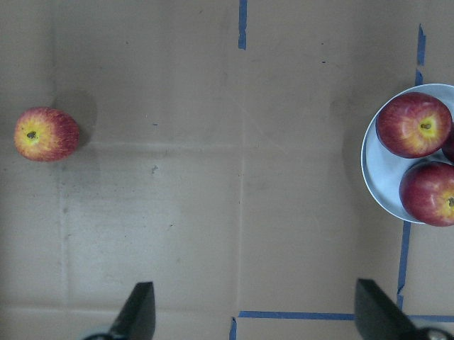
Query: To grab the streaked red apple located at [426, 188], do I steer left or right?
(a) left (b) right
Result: (b) right
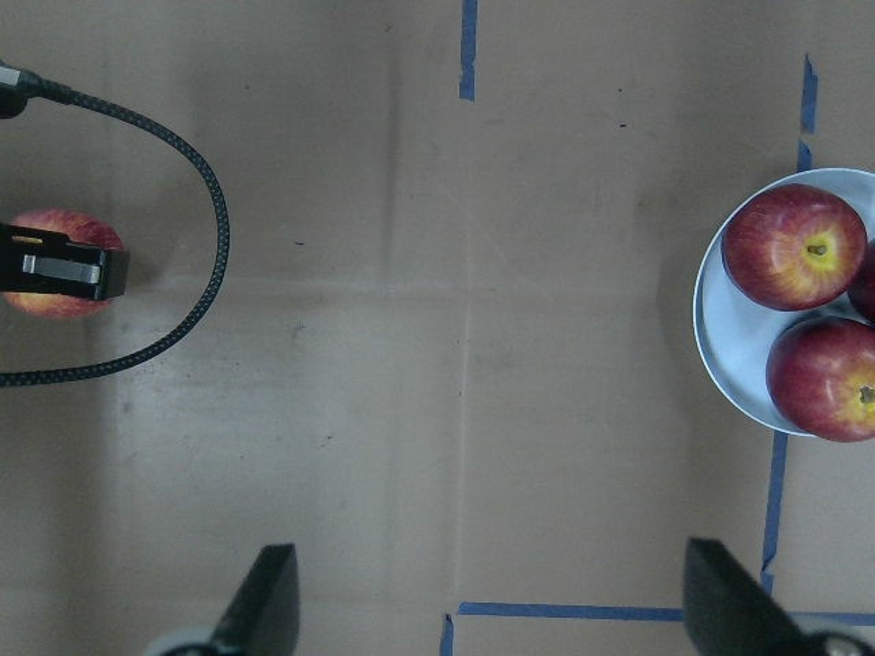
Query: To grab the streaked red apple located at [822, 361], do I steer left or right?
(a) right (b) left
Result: (a) right
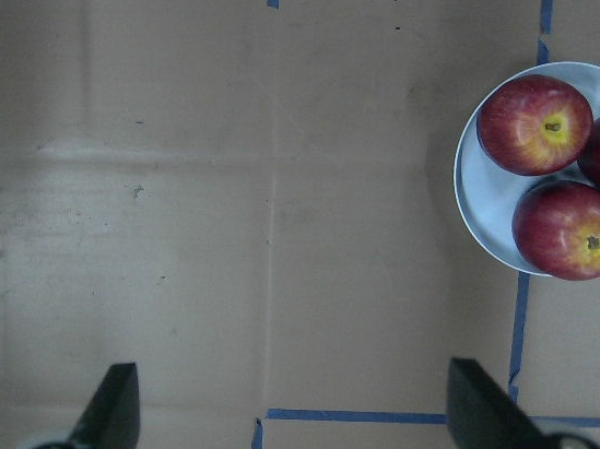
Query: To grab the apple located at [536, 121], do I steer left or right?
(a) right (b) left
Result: (a) right
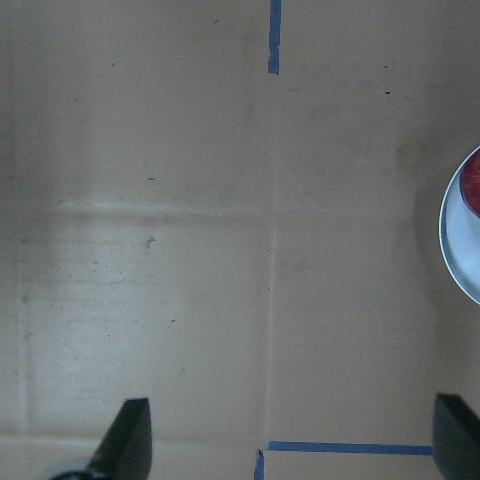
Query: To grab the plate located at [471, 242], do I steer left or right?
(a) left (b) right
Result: (b) right
